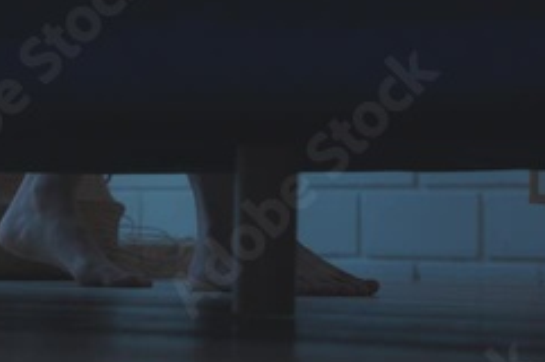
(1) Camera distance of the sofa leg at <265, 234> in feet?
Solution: around 6.3 ft
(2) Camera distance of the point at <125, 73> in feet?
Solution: around 5.8 ft
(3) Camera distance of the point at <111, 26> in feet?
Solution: around 5.8 ft
